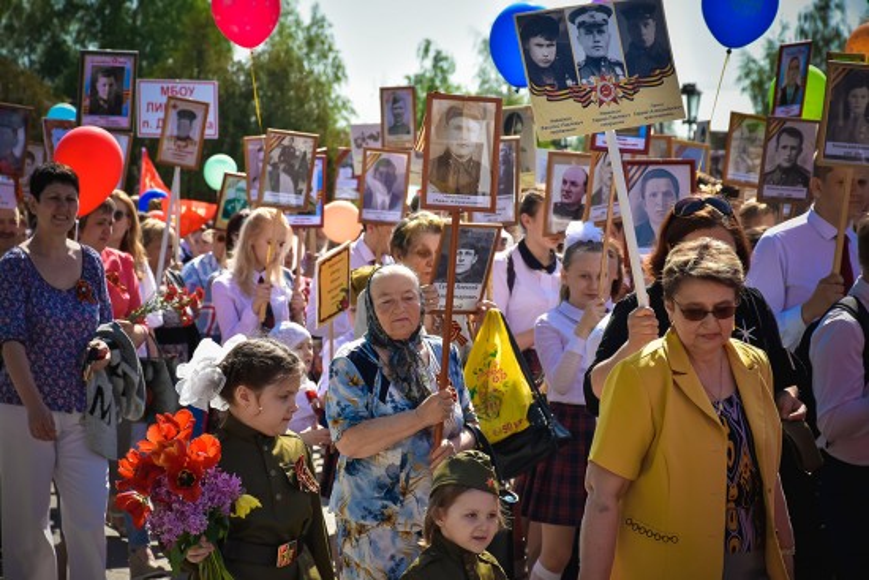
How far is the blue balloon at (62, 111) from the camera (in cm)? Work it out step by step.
Opposite edges: (47, 111), (76, 113)
Actual size ≈ 36.9 cm
Size in pixels = √((76 - 47)² + (113 - 111)²) = 29 px
Focal length ≈ 1420 px
Distance from the camera = focal length · actual size / size in pixels = 1420 · 36.9 / 29 = 1806.8 cm
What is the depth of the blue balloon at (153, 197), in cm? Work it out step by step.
Opposite edges: (138, 210), (164, 191)
Actual size ≈ 34.3 cm
Size in pixels = √((164 - 138)² + (210 - 191)²) = 32 px
Distance from the camera = focal length · actual size / size in pixels = 1420 · 34.3 / 32 = 1522.1 cm
